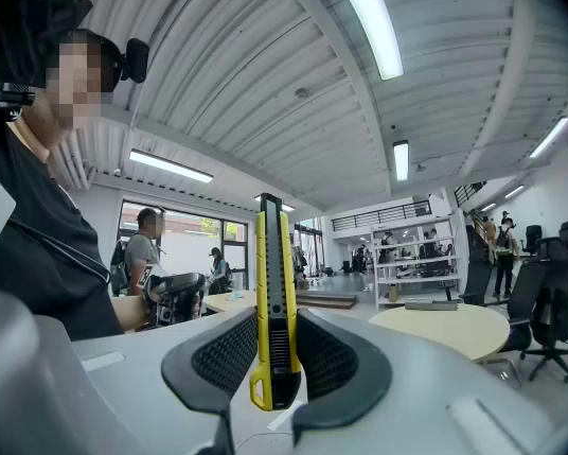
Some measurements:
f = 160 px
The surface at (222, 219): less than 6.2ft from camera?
no
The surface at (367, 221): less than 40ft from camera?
yes
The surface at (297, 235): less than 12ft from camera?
no
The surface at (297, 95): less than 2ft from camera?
no
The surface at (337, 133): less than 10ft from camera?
yes
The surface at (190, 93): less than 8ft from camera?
yes
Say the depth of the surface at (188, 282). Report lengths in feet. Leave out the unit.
0.9
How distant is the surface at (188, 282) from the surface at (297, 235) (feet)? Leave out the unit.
19.8
